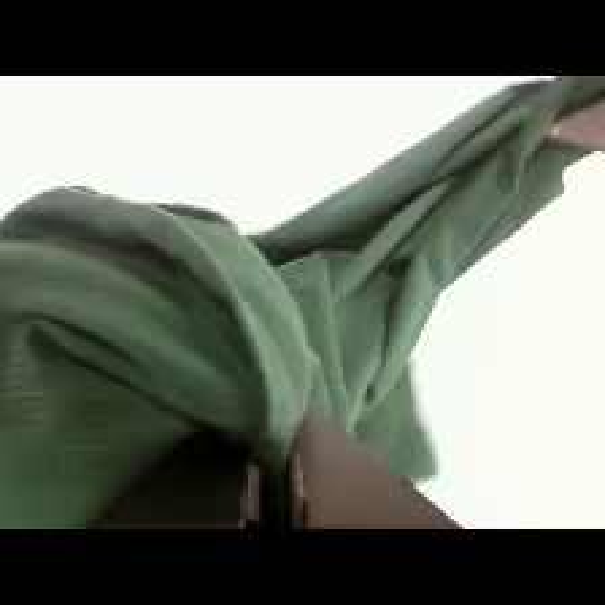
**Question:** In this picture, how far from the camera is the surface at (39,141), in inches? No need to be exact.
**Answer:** Around 15 in

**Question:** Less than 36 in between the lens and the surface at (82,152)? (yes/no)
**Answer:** Yes

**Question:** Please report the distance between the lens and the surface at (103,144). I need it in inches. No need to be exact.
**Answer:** Around 16 in

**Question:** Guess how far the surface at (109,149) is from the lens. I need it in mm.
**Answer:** Around 402 mm

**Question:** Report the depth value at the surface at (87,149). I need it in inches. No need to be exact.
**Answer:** Around 16 in

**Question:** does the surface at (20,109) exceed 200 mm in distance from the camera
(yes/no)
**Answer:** Yes

